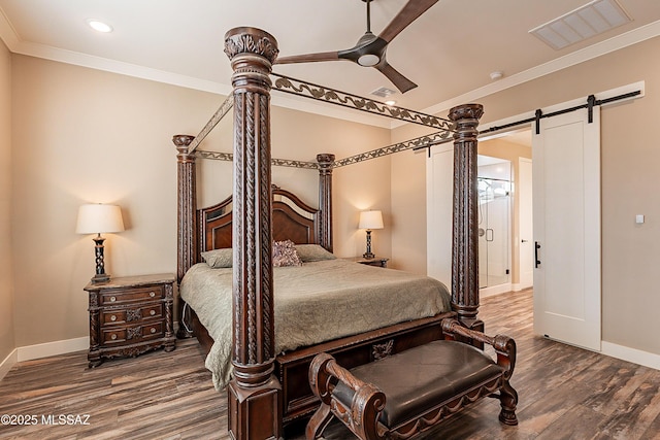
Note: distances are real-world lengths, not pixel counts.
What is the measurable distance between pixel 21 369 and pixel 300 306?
2865 mm

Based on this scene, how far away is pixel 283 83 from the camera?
191cm

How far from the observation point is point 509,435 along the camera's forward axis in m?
1.98

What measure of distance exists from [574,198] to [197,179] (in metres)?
4.34

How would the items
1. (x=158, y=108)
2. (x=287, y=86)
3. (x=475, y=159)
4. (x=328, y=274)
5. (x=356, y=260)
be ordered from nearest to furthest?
(x=287, y=86), (x=475, y=159), (x=328, y=274), (x=158, y=108), (x=356, y=260)

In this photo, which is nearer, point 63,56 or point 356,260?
point 63,56

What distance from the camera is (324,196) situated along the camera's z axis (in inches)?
187

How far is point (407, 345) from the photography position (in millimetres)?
2523

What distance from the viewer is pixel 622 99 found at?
3072mm

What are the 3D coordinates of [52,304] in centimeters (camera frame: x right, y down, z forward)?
(-282, 86, 323)

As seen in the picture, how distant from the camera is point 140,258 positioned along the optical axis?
364 cm

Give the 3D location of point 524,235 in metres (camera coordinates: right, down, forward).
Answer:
(3.82, 0.30, 6.26)

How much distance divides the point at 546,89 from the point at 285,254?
3.59 m

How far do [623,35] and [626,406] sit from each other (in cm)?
326

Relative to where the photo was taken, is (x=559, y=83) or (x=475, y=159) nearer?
(x=475, y=159)

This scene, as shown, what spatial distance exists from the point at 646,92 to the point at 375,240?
12.1ft

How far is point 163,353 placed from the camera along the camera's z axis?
324cm

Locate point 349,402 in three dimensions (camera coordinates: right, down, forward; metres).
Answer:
(0.10, 0.96, 1.68)

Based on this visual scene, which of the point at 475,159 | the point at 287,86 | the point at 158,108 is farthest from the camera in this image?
the point at 158,108

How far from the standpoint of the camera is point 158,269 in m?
3.73

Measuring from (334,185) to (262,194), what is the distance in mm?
3441

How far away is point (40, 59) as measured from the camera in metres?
3.18

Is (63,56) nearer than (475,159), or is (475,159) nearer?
(475,159)
